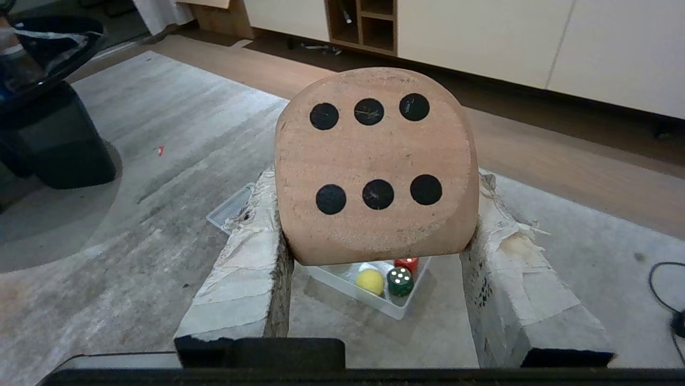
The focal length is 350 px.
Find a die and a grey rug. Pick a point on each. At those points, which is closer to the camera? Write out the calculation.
Die: at (400, 280), depth ≈ 75.3 cm
Grey rug: at (129, 242), depth ≈ 98.8 cm
Comparison: 75.3 < 98.8
Closer to the camera: die
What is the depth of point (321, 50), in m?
1.849
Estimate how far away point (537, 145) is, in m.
1.117
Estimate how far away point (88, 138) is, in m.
1.068
